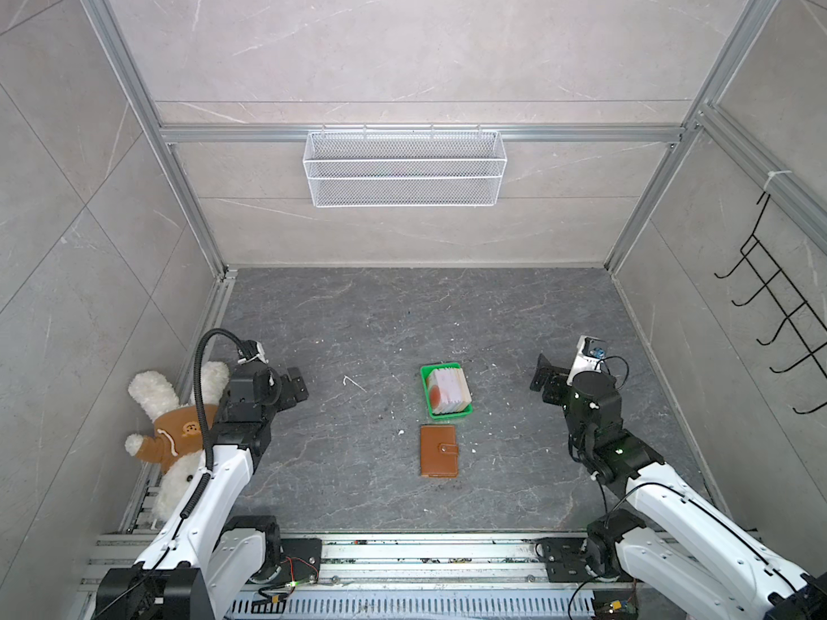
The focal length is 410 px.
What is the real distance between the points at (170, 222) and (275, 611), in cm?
87.1
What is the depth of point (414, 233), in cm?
118.0
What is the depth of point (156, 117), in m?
0.902
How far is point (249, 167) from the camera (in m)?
1.014
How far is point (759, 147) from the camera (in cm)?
76.4
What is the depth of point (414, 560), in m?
0.765
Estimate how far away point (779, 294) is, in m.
0.740
